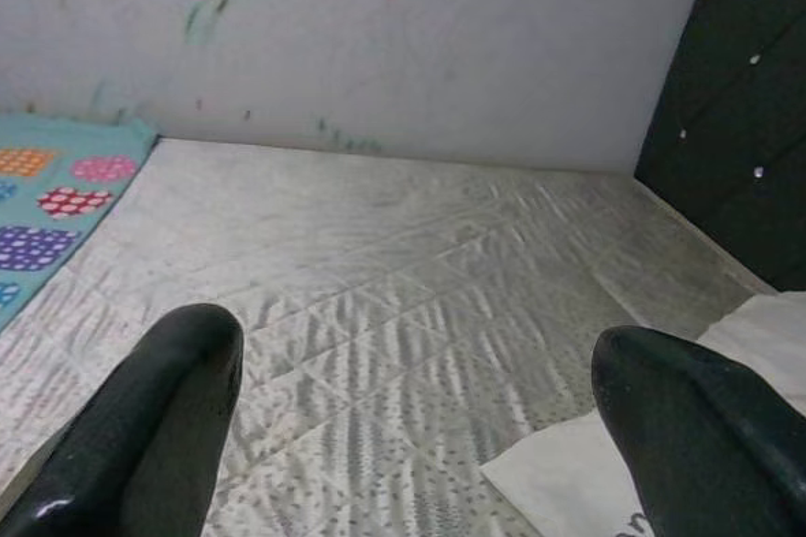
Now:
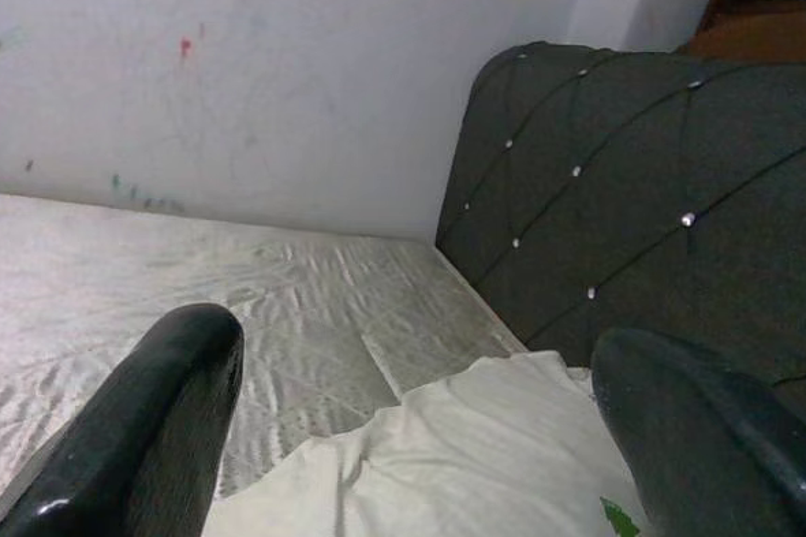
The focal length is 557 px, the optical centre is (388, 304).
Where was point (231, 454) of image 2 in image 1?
[520, 383]
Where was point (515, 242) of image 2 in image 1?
[758, 171]
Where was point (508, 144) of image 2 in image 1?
[754, 60]
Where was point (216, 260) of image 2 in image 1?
[431, 199]
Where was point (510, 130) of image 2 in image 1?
[757, 44]
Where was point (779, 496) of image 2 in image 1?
on the gripper
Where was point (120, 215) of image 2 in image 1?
[330, 158]
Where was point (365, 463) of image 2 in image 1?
hidden
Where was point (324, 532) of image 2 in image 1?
hidden
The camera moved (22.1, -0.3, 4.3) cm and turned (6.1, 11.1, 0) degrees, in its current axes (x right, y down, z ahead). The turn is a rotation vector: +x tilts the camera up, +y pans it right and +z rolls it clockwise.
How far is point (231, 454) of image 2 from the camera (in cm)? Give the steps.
Match in image 1: (520, 383)
Lens distortion: small
Corrected for the turn = (520, 383) rotated by (-6.1, -11.1, 0) degrees = (411, 442)
Shift in x = 411 - 231 = 180 px
Pixels from centre = 411 - 388 = 23 px
Depth = (focal length * move right - pixels from centre * move ahead) / shift = (557 * 22.1 - 23 * 4.3) / 180 = (12309.7 - 98.9) / 180 = 12210.8 / 180 = 67.8 cm
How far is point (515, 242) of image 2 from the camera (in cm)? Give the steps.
Match in image 1: (758, 171)
Lens distortion: small
Corrected for the turn = (758, 171) rotated by (-6.1, -11.1, 0) degrees = (614, 242)
Shift in x = 614 - 515 = 99 px
Pixels from centre = 614 - 388 = 226 px
Depth = (focal length * move right - pixels from centre * move ahead) / shift = (557 * 22.1 - 226 * 4.3) / 99 = (12309.7 - 971.8) / 99 = 11337.9 / 99 = 114.5 cm
